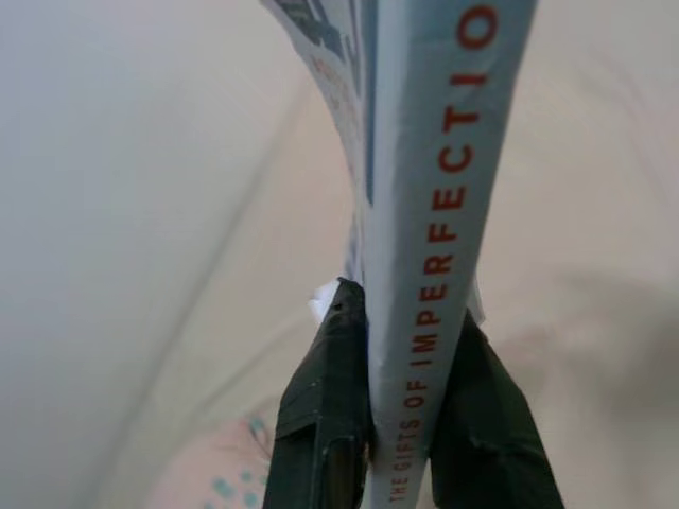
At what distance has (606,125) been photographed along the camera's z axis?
1.368 ft

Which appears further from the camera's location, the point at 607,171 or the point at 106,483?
the point at 106,483

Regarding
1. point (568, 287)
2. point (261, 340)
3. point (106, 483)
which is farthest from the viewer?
point (106, 483)

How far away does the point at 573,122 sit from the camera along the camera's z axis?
442mm

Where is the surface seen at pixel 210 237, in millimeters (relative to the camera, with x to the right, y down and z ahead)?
(-255, -32, 849)

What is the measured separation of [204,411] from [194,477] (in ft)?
0.761

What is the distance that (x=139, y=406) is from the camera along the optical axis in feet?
2.626

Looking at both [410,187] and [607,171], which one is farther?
[607,171]

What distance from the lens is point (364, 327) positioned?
0.080 metres

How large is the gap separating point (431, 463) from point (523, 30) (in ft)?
0.218

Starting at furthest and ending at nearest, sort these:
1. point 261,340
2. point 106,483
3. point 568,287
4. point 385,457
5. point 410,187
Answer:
point 106,483 > point 261,340 > point 568,287 > point 385,457 > point 410,187

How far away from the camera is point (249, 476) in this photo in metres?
0.418

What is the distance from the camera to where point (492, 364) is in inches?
2.80

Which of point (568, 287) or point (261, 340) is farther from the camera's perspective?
point (261, 340)

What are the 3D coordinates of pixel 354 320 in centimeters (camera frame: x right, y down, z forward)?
(0.2, 1.3, 8.1)

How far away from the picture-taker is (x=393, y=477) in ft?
0.269

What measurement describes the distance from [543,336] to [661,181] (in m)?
0.163

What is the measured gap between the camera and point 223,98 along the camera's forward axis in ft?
2.716

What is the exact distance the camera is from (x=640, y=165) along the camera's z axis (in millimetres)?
380

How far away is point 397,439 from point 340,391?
1.6 cm

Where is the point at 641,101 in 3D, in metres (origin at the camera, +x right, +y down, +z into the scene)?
(0.281, -0.143, 0.406)

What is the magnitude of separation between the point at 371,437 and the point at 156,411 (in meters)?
0.800

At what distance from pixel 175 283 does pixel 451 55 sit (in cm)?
84.7
